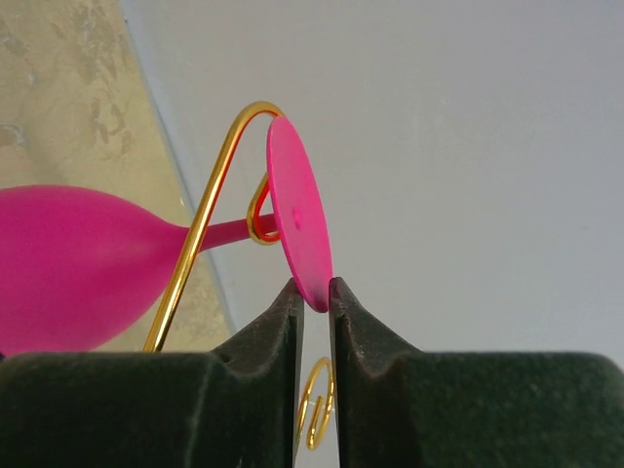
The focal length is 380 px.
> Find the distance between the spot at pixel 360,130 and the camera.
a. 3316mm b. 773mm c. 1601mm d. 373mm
d
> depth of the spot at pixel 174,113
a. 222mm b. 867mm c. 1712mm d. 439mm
d
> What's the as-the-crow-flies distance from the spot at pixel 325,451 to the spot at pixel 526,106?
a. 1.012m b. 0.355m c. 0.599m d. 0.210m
c
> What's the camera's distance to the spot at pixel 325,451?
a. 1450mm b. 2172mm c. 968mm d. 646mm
d
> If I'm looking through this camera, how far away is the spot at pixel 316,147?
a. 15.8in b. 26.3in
a
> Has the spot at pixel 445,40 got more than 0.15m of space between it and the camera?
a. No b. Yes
b
